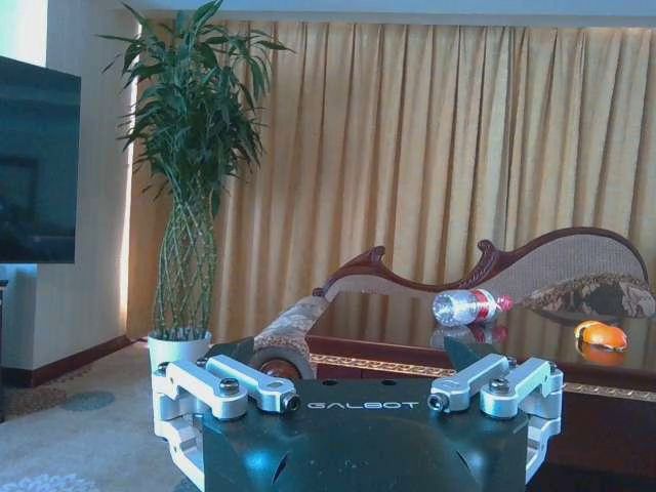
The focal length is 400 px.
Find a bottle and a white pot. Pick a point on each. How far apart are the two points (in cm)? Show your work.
Bottle: at (456, 308), depth ≈ 70.6 cm
White pot: at (165, 351), depth ≈ 203.2 cm
Difference across the image ≈ 113.5 cm
Depth difference = 203.2 - 70.6 = 132.6 cm
Distance = √(difference across the image² + depth difference²) = √(113.5² + 132.6²) = 174.5 cm
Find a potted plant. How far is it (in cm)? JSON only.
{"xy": [197, 127], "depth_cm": 199.5}
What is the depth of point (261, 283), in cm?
276.9
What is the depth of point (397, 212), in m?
2.671
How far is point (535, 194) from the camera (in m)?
2.617
